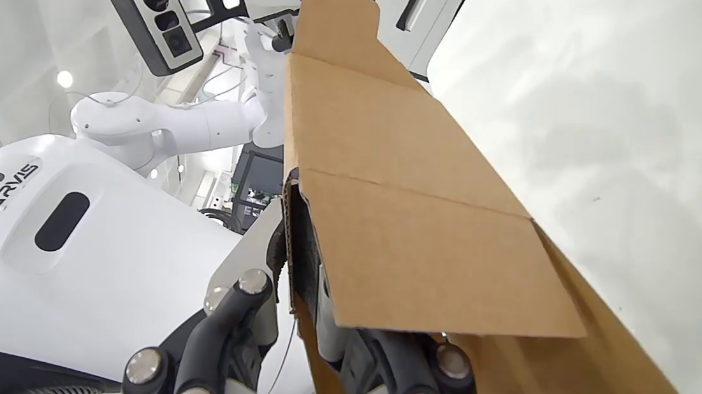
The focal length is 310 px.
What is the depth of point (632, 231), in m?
0.208
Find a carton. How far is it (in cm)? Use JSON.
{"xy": [421, 239], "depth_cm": 9.8}
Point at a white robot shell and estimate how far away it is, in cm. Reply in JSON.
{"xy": [81, 288], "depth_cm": 28.0}
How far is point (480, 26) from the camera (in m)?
0.471
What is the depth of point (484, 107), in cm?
42.2
